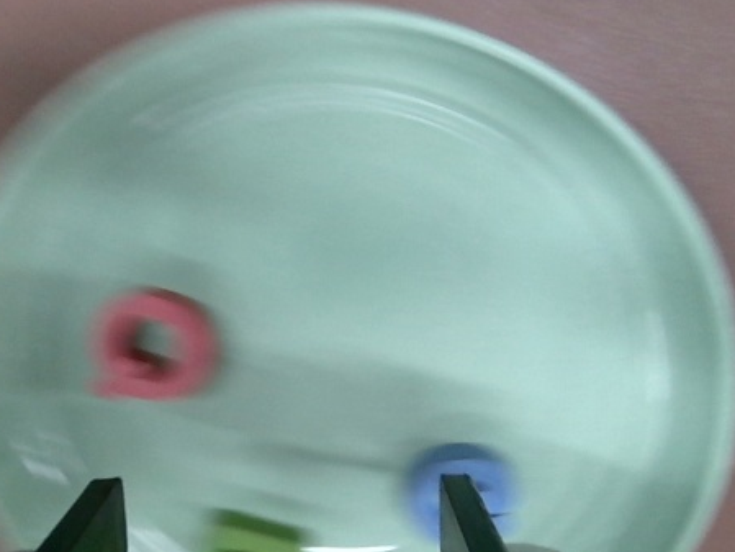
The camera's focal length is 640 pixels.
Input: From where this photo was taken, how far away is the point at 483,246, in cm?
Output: Somewhere near 16.8 cm.
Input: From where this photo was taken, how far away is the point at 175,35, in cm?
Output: The point at 175,35 sits about 15.7 cm away.
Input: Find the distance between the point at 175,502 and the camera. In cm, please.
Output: The point at 175,502 sits about 19.2 cm away.
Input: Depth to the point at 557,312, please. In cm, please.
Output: 17.2 cm from the camera.
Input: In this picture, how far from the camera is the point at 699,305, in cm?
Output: Close to 15.3 cm.
